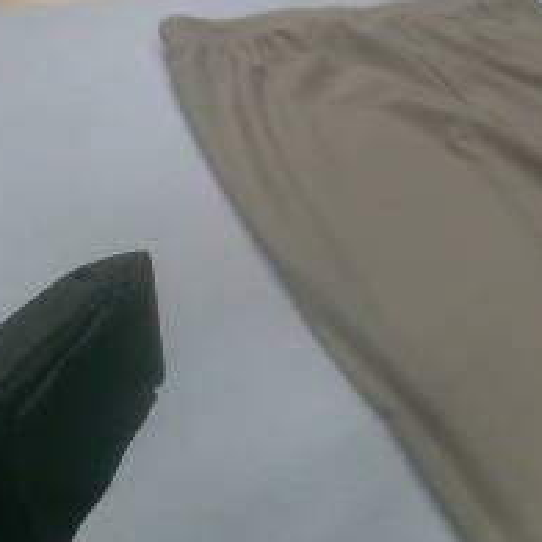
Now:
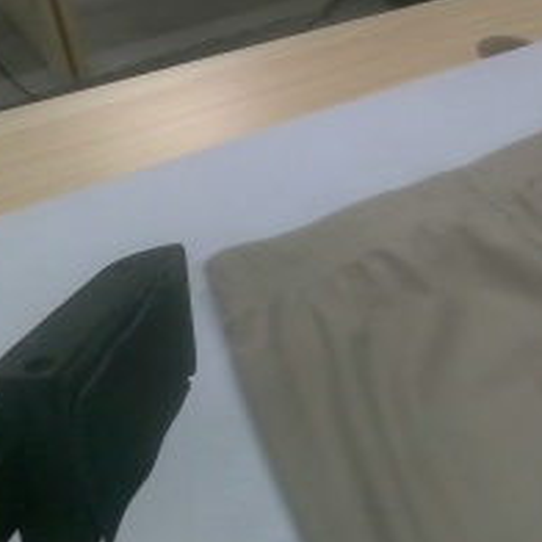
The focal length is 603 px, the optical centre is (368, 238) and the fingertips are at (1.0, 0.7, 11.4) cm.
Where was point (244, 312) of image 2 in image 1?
[181, 45]
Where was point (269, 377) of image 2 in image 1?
[192, 77]
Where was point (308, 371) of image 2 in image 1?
[219, 75]
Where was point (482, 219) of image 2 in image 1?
[360, 27]
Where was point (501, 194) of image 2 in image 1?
[379, 19]
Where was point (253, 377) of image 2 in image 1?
[182, 78]
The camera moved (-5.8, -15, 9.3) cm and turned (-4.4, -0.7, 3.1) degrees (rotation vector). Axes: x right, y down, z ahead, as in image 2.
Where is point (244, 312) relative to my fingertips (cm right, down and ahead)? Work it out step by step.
Same point in image 1: (181, 45)
Lens distortion: small
With the camera's turn undone = (181, 45) rotated by (4.4, 0.7, -3.1) degrees = (172, 4)
Shift in y = 4 - 312 = -308 px
Pixels from centre = 4 - 238 = -234 px
Depth = (focal length · move down - pixels from centre · move ahead) / shift = (603 · (-15) - (-234) · 9.3) / (-308) = (-9045 - (-2176.2)) / (-308) = -6868.8 / (-308) = 22.3 cm
Right of the camera = (x - centre x) · depth / focal length = (244 - 368) · 22.3 / 603 = -4.6 cm
Down from the camera = (y - centre y) · depth / focal length = (312 - 238) · 22.3 / 603 = 2.7 cm
From the fingertips = (right, down, depth) - fingertips = (-4.6, 2.7, 22.3) - (1.0, 0.7, 11.4) = (-5.6, 2.0, 10.9) cm
Is that point where the fingertips would close? no
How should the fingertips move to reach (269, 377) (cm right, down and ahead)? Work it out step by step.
Same point in image 1: (192, 77)
Lens distortion: small
With the camera's turn undone = (192, 77) rotated by (4.4, 0.7, -3.1) degrees = (186, 37)
Shift in y = 37 - 377 = -340 px
Pixels from centre = 37 - 238 = -201 px
Depth = (focal length · move down - pixels from centre · move ahead) / shift = (603 · (-15) - (-201) · 9.3) / (-340) = (-9045 - (-1869.3)) / (-340) = -7175.7 / (-340) = 21.1 cm
Right of the camera = (x - centre x) · depth / focal length = (269 - 368) · 21.1 / 603 = -3.5 cm
Down from the camera = (y - centre y) · depth / focal length = (377 - 238) · 21.1 / 603 = 4.9 cm
From the fingertips = (right, down, depth) - fingertips = (-3.5, 4.9, 21.1) - (1.0, 0.7, 11.4) = (-4.5, 4.2, 9.7) cm
Is that point where the fingertips would close? no
